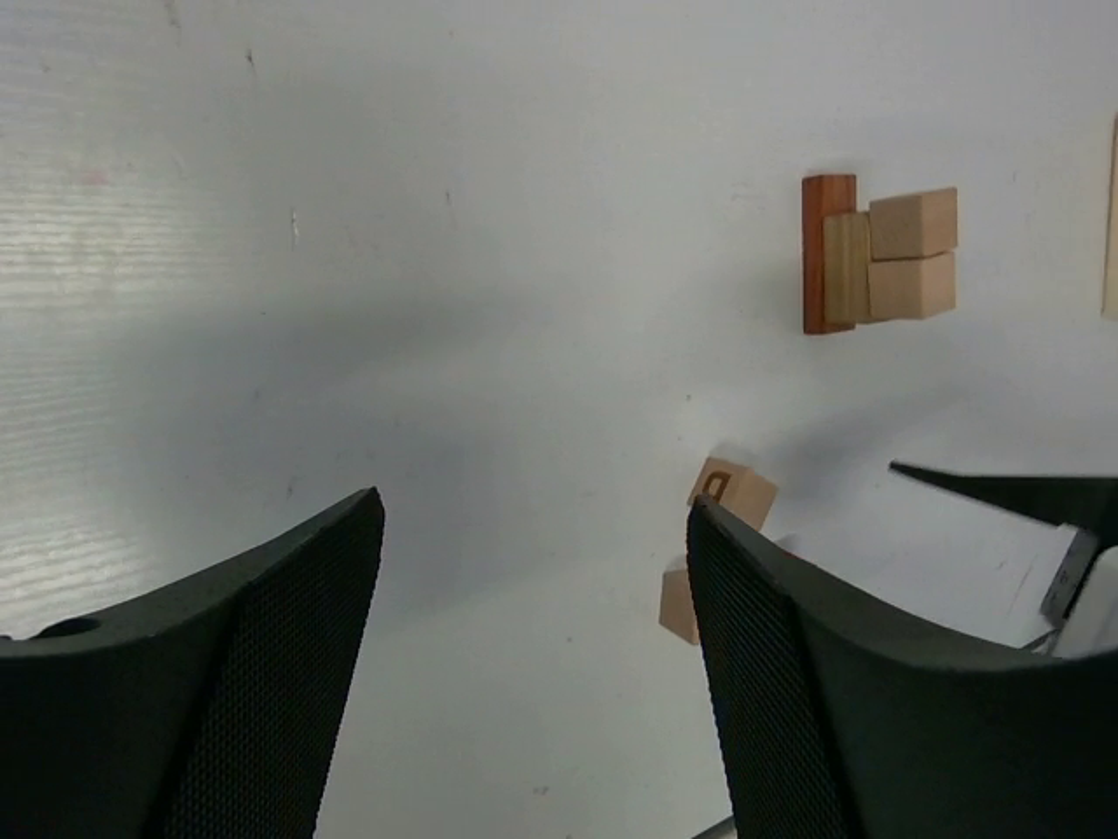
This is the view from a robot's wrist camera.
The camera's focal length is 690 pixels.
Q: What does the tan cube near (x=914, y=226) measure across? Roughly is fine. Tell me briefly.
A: The real-world width of the tan cube near (x=914, y=226) is close to 3 cm.
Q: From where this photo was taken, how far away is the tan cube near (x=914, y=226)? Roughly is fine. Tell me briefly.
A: The range from the camera to the tan cube near (x=914, y=226) is 33 cm.
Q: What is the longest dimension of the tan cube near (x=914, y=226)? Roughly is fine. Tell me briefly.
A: The real-world length of the tan cube near (x=914, y=226) comes to approximately 4 cm.
